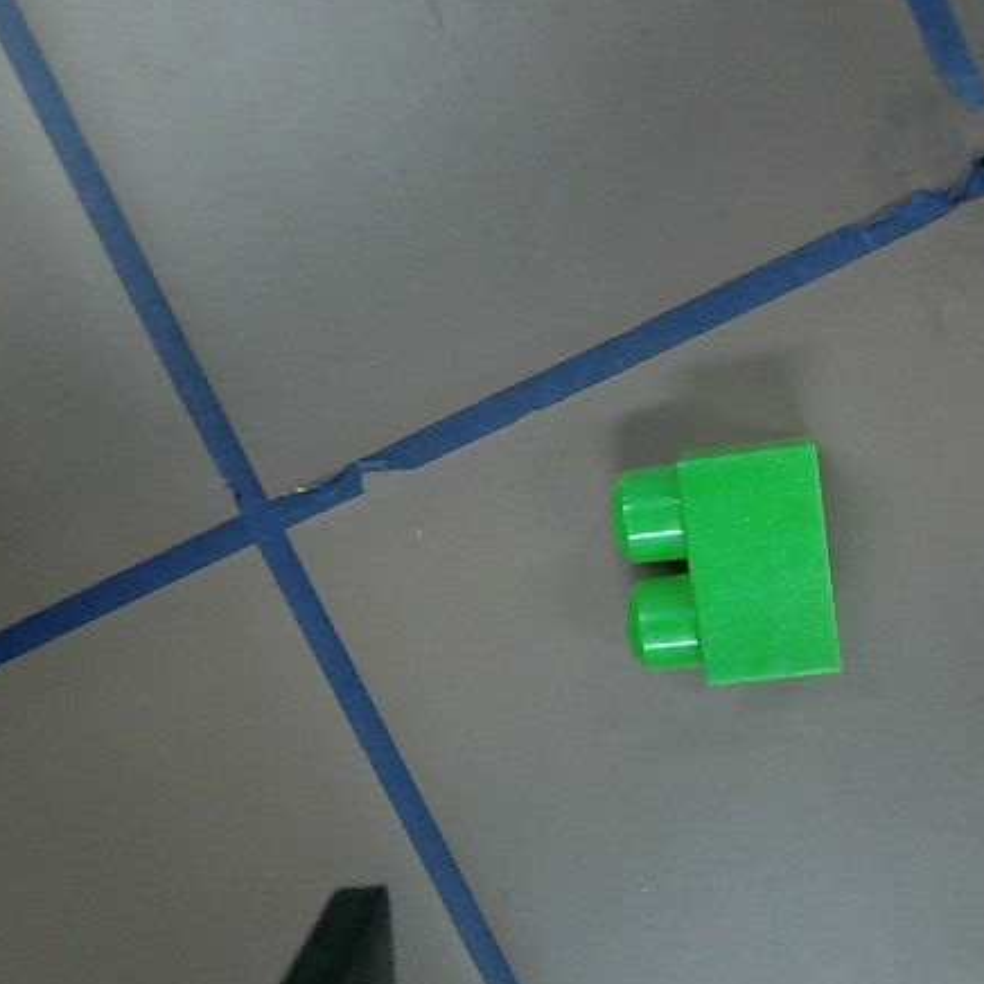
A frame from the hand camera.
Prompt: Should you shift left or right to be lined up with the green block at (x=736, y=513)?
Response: Right

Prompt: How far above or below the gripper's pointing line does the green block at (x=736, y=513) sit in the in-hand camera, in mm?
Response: 49 mm up

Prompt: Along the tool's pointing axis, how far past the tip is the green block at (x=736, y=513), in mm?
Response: 125 mm

